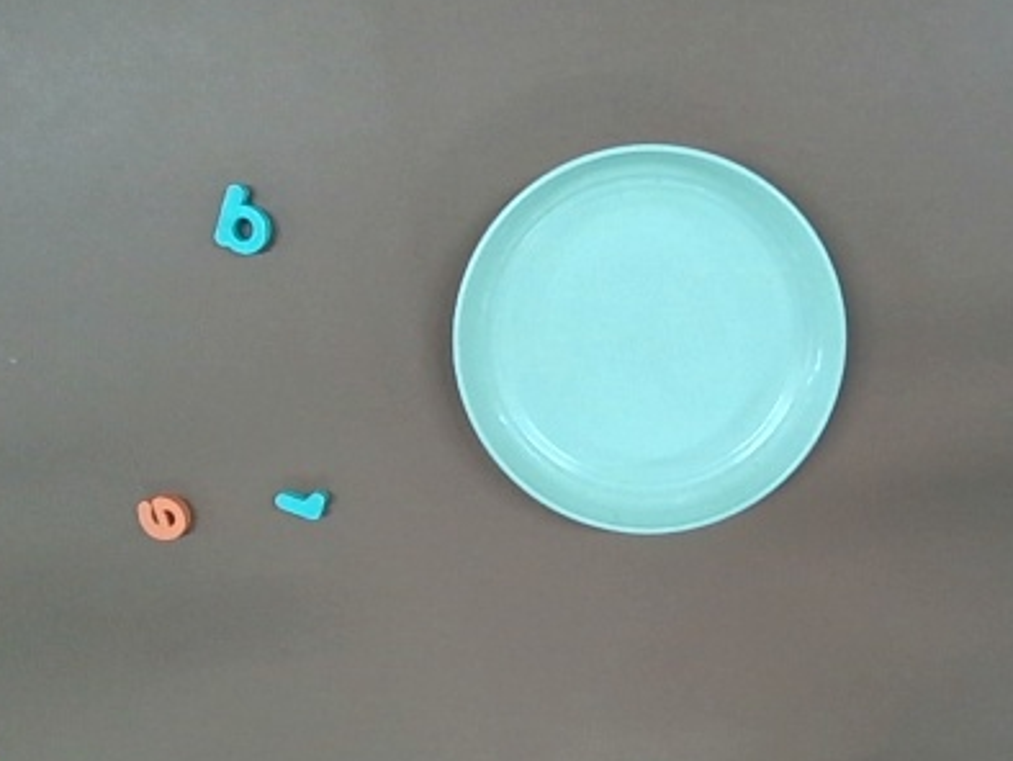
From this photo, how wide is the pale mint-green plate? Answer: roughly 19.8 centimeters
